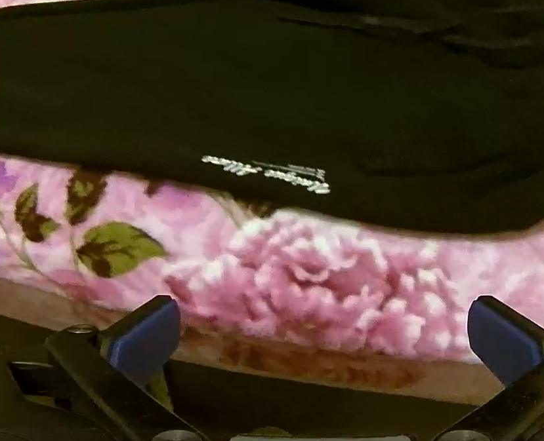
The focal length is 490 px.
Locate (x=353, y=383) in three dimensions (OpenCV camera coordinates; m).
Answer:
(0.063, 0.132, 0.374)

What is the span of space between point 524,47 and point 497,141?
0.104 m

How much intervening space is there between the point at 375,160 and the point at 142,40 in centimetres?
24.6

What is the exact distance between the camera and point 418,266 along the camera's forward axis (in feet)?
1.176

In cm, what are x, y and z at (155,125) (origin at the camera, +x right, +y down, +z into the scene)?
(-9.9, -7.9, 40.2)

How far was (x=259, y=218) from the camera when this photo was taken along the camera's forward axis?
377mm

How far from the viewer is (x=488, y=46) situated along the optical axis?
0.389 meters

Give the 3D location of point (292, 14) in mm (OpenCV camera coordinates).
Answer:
(17, -191, 427)

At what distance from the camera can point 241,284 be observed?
366 mm

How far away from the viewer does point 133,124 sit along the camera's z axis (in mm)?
404

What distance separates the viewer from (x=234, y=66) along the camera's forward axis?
415 millimetres

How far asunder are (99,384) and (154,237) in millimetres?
312

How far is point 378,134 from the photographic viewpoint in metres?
0.385

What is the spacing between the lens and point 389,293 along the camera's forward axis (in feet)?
1.165

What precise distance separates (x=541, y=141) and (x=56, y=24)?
1.599 feet

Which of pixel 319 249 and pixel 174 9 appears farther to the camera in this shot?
pixel 174 9

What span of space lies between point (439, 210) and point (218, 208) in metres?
0.172

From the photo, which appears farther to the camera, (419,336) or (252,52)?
(252,52)

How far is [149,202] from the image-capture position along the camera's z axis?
0.389 m

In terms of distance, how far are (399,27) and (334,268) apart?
22.9cm
